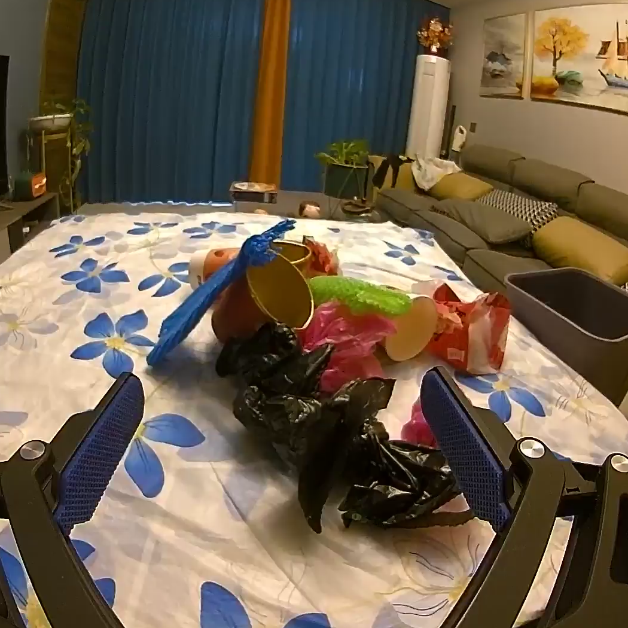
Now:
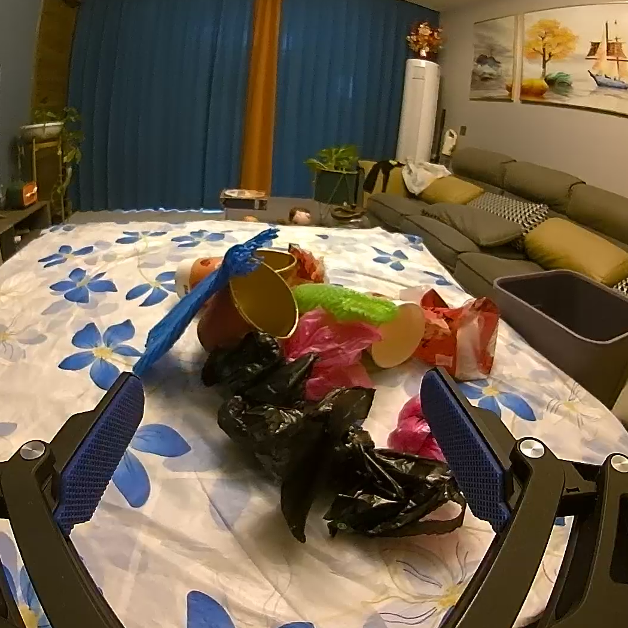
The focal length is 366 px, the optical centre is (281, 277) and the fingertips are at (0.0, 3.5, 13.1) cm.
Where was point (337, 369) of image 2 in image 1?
[352, 361]
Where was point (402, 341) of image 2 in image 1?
[415, 334]
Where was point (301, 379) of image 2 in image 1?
[318, 369]
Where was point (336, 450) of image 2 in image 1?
[352, 441]
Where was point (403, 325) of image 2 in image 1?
[416, 318]
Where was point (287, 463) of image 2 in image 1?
[305, 453]
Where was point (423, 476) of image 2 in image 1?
[437, 468]
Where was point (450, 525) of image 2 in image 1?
[463, 517]
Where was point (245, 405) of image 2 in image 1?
[261, 395]
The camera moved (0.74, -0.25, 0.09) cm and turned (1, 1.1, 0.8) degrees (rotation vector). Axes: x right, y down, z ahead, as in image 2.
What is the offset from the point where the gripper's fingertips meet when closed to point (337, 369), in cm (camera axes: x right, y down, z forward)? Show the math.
Match in image 1: (352, 361)
Lens distortion: small
Corrected for the turn = (352, 361) rotated by (-1, -1.1, -0.8) degrees = (346, 366)
Disparity in x = 346 - 337 = 9 px, too small to triangulate
Depth by eye: about 29.3 cm
Right of the camera: about 4.6 cm
Down from the camera: about 7.7 cm
From the fingertips = (right, down, depth) - fingertips = (4.6, 7.7, 29.3) - (0.0, 3.5, 13.1) = (4.6, 4.2, 16.2) cm
If I closed now, would that point be between the fingertips? no
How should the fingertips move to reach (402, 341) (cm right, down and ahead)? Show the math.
Match in image 1: (415, 334)
Lens distortion: small
Corrected for the turn = (415, 334) rotated by (-1, -1.1, -0.8) degrees = (408, 338)
Disparity in x = 408 - 402 = 6 px, too small to triangulate
Depth by eye: about 35.3 cm
Right of the camera: about 12.2 cm
Down from the camera: about 6.5 cm
From the fingertips = (right, down, depth) - fingertips = (12.2, 6.5, 35.3) - (0.0, 3.5, 13.1) = (12.2, 3.0, 22.2) cm
If I closed now, would that point be between the fingertips? no
